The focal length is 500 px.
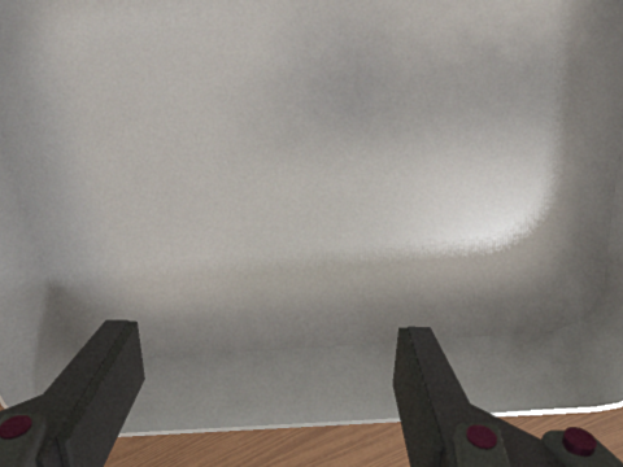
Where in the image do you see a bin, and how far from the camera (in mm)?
(318, 193), 254 mm

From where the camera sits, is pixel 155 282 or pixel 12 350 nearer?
pixel 12 350

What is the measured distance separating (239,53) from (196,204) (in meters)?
0.078

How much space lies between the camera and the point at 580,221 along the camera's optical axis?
0.831 feet

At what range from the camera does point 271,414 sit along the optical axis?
23.9 centimetres

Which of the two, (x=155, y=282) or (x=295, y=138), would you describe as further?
(x=155, y=282)

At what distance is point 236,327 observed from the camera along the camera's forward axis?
285 millimetres

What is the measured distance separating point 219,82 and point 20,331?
0.160 meters

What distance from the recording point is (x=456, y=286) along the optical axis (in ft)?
0.885

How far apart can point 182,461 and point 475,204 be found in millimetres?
250

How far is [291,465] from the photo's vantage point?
0.328 meters

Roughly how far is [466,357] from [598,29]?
0.169 meters

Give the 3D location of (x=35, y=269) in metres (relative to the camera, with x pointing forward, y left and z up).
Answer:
(0.267, 0.148, -0.019)

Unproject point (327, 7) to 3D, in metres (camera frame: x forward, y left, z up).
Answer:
(0.222, -0.007, 0.101)

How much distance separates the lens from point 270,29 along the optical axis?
0.742 feet

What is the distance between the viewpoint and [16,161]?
254mm

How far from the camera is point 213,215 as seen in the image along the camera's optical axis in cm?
26.1
